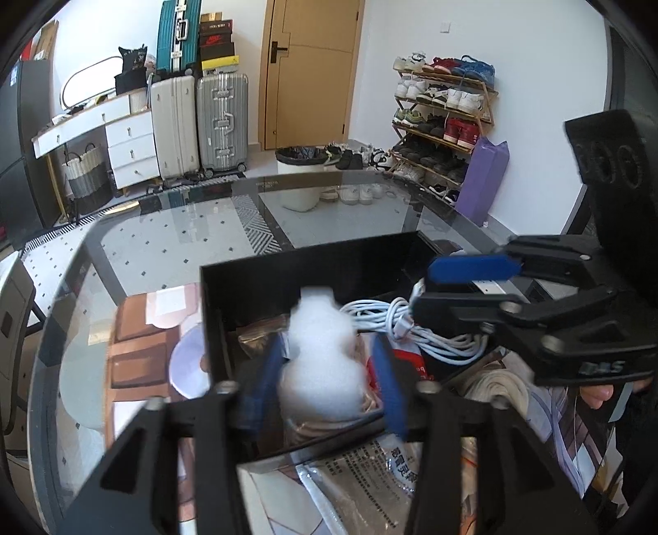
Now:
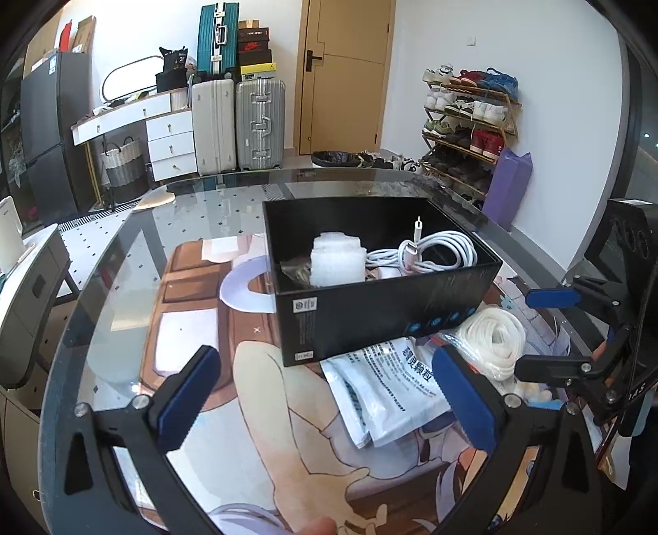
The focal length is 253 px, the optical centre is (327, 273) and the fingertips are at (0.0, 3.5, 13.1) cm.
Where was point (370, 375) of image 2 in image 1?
[355, 488]
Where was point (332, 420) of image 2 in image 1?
[316, 528]
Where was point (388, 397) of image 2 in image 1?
[377, 513]
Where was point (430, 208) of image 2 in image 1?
[421, 241]
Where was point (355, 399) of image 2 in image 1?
[340, 516]
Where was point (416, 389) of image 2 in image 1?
[408, 498]
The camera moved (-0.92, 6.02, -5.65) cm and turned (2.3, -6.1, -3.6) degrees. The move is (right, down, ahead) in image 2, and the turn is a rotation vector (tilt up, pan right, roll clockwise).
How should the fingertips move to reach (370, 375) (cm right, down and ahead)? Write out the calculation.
Match in image 1: (355, 488)
Lens distortion: too large to triangulate
Estimated depth ≈ 15.3 cm
Right of the camera ≈ 2.8 cm
Down from the camera ≈ 6.6 cm
Offset = (right, down, depth) − fingertips = (2.8, 6.6, 15.3) − (0.0, 3.5, 13.1) = (2.8, 3.1, 2.2) cm
Between the fingers? no
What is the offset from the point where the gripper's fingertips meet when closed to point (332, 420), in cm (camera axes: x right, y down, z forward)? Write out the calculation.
Match in image 1: (316, 528)
Lens distortion: too large to triangulate
Estimated depth ≈ 14.5 cm
Right of the camera ≈ 0.3 cm
Down from the camera ≈ 9.5 cm
Offset = (right, down, depth) − fingertips = (0.3, 9.5, 14.5) − (0.0, 3.5, 13.1) = (0.3, 6.0, 1.4) cm
Between the fingers? no
